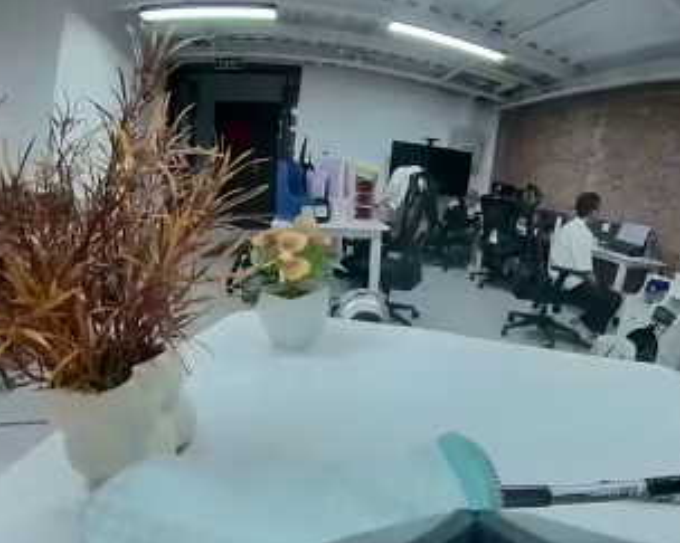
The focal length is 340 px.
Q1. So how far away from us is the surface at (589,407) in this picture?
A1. Roughly 267 mm

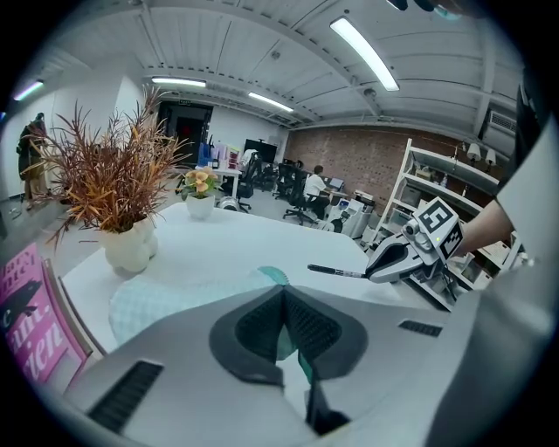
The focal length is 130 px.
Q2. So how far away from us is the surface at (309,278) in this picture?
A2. Roughly 260 mm

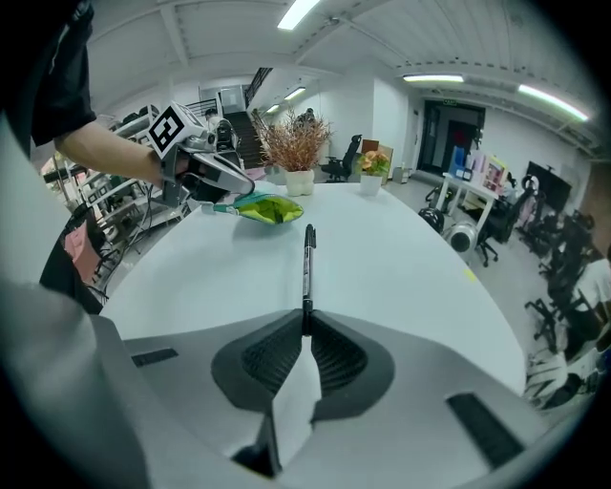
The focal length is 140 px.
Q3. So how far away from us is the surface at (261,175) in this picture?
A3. Roughly 518 mm

